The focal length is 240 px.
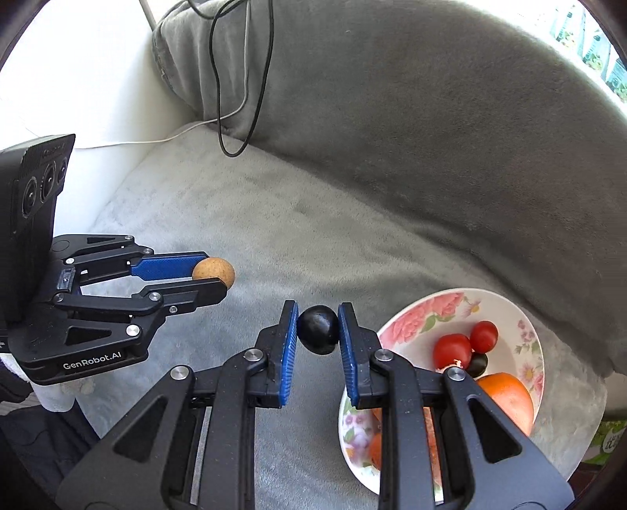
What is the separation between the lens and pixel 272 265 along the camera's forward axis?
0.215m

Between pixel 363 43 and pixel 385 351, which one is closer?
pixel 385 351

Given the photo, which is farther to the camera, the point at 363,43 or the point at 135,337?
the point at 363,43

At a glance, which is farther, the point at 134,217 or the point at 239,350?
the point at 134,217

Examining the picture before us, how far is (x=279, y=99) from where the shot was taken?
209 mm

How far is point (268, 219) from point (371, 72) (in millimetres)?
164

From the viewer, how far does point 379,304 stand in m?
0.188

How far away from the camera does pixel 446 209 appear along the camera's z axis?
0.623ft

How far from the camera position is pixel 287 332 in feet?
0.302

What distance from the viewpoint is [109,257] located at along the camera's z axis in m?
0.119

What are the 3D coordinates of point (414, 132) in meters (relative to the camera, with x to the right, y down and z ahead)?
(0.072, -0.083, 0.150)

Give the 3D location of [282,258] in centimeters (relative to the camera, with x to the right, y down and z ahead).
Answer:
(-2.9, 1.0, 21.7)

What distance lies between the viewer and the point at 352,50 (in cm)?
11.9

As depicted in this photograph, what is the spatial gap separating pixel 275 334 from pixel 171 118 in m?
0.419

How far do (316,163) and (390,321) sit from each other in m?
0.189

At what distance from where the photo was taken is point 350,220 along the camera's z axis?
223 mm

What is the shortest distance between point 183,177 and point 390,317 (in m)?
0.295

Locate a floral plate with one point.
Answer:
(521, 314)
